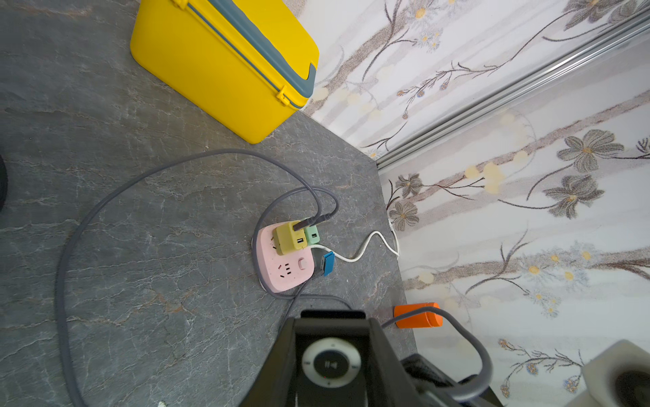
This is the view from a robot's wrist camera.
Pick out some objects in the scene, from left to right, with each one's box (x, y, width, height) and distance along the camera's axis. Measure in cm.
yellow plastic box: [131, 0, 188, 143]; 29.7 cm
pink power strip: [257, 222, 58, 71]; 34.4 cm
yellow plug adapter: [273, 221, 35, 34]; 33.1 cm
green usb charger: [303, 225, 17, 21]; 36.0 cm
blue tag: [322, 252, 13, 24]; 44.2 cm
orange bottle: [394, 303, 49, 26]; 55.4 cm

